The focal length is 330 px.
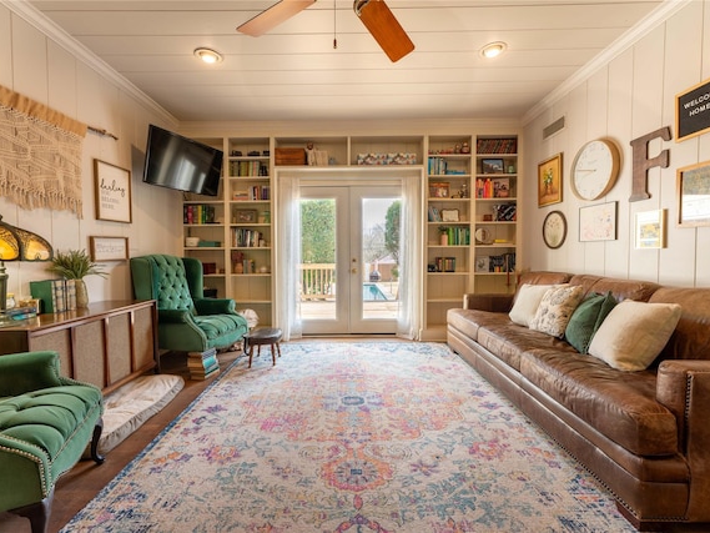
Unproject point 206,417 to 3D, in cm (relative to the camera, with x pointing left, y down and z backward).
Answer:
(103, 104, -230)

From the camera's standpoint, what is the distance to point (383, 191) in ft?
14.5

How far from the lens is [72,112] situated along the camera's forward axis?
2.61 meters

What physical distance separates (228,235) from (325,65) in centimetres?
233

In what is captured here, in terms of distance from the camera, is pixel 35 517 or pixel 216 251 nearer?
pixel 35 517

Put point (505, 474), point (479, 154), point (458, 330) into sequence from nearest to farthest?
1. point (505, 474)
2. point (458, 330)
3. point (479, 154)

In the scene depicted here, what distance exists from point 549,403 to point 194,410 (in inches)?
92.7

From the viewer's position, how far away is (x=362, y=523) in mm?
1409

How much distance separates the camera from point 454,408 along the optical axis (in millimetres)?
2411

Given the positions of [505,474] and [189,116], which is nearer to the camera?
[505,474]

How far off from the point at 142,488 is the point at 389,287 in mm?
3376

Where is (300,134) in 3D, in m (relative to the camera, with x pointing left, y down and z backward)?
(0.69, -1.66, -4.18)

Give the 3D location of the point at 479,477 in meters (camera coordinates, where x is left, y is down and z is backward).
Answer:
(-0.63, 1.07, -1.69)

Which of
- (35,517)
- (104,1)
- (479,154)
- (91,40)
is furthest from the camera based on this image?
(479,154)

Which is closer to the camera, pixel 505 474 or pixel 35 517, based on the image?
pixel 35 517

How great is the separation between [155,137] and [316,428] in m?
2.97

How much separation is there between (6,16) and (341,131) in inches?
115

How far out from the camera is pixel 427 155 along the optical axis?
418cm

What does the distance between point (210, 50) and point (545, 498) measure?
360 cm

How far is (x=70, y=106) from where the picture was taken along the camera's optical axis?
2.58 m

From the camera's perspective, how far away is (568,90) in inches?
129

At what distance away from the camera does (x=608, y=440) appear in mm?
1488

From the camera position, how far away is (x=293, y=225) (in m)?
4.30
